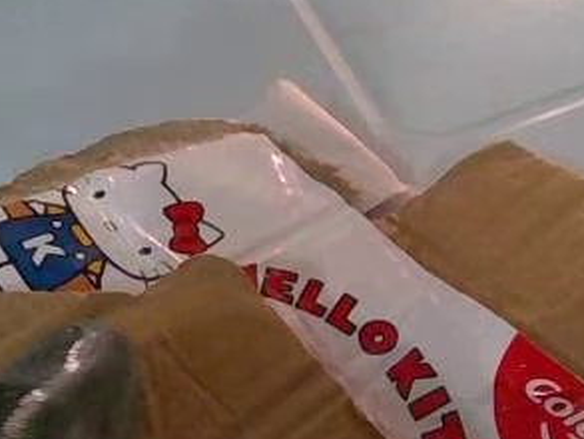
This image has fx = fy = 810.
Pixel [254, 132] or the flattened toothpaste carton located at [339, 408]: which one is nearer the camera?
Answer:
The flattened toothpaste carton located at [339, 408].
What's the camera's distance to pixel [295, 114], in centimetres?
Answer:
Approx. 18.3cm.
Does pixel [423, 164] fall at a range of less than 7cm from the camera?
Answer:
No.
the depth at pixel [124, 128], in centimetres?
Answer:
Approx. 18.5cm.
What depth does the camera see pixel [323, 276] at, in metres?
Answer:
Approx. 0.126m.
